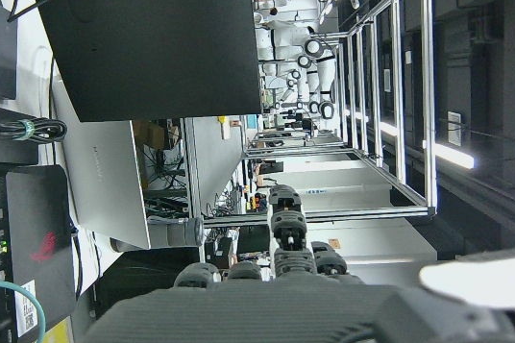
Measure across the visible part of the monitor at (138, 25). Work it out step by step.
Actual size ≈ 32.0 cm
Edges: (49, 35), (252, 13)
Size in pixels = √((252 − 49)² + (35 − 13)²) = 204 px
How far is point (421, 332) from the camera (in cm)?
6.8
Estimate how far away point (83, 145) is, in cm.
86.7
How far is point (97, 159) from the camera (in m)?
0.854
